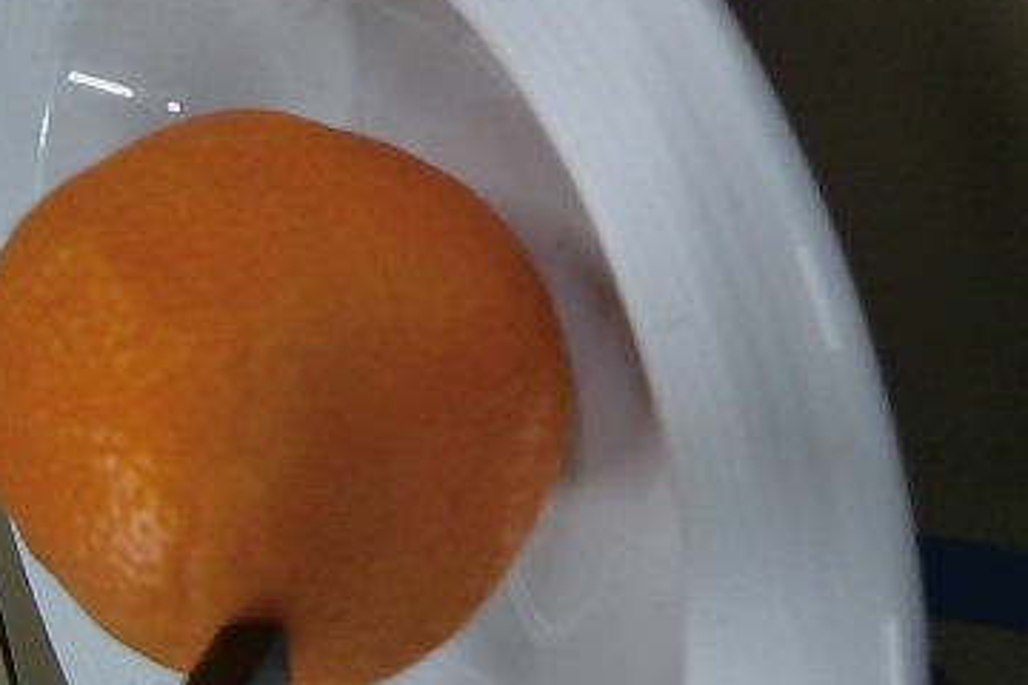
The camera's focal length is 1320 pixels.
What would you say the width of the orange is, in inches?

Maybe 3in.

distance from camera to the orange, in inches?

It's about 6in away.

